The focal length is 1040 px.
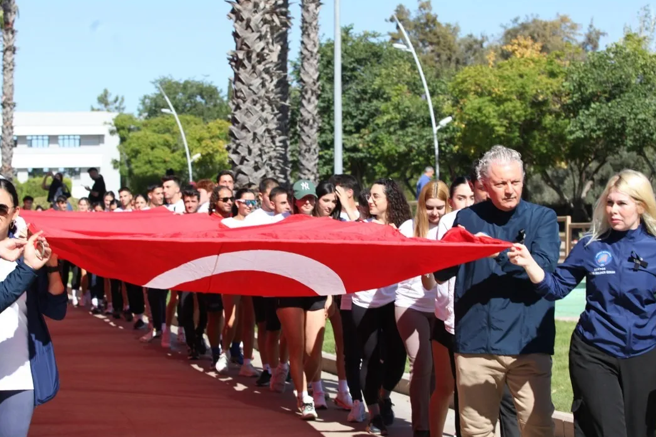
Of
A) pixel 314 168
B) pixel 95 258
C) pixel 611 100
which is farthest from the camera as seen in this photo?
pixel 611 100

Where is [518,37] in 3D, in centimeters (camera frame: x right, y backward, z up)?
(1248, -6824, 1180)

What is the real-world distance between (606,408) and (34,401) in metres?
2.99

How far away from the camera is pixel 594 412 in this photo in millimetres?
5437

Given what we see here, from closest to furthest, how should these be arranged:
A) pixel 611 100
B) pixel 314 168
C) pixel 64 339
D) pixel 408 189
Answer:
1. pixel 64 339
2. pixel 314 168
3. pixel 611 100
4. pixel 408 189

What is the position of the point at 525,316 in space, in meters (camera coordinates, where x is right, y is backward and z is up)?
(1.09, -5.77, -0.54)

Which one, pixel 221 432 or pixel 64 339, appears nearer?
pixel 221 432

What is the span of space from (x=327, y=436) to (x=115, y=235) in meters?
2.84

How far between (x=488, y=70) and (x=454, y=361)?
150 ft

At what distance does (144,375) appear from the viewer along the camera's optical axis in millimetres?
11745

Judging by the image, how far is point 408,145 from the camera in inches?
2208

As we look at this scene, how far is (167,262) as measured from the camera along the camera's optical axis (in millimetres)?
6863

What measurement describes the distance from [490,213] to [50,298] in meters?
2.51

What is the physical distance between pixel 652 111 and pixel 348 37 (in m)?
24.7

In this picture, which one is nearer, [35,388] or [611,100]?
[35,388]

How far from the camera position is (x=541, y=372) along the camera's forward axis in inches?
229

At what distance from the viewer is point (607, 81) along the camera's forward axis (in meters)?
45.1

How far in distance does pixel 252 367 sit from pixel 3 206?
660cm

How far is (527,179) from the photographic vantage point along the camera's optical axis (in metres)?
56.5

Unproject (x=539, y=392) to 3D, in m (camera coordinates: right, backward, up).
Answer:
(1.18, -5.81, -0.97)

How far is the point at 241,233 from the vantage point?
7.36m

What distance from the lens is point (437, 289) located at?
7280 mm
